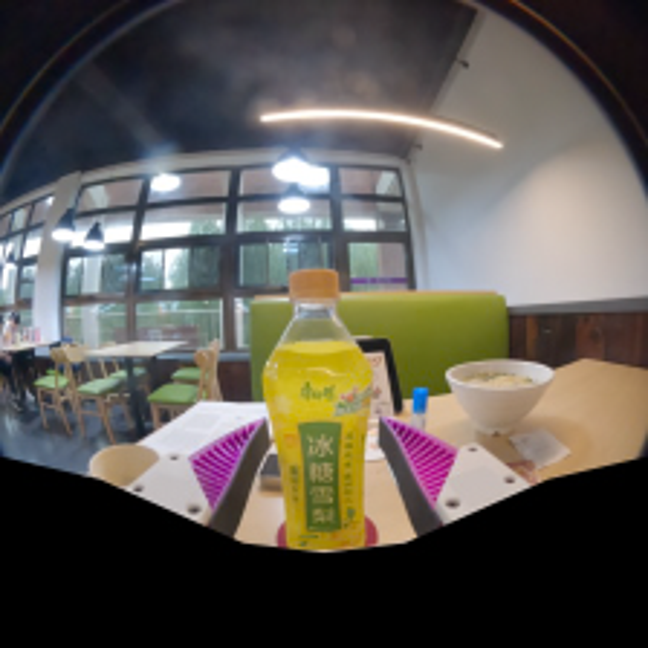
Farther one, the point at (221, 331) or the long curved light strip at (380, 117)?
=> the point at (221, 331)
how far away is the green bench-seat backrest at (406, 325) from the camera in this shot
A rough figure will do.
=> 4 ft
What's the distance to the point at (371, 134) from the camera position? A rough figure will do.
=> 8 ft
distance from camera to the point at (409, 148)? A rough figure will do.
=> 9 ft
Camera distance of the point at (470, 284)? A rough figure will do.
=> 6 ft
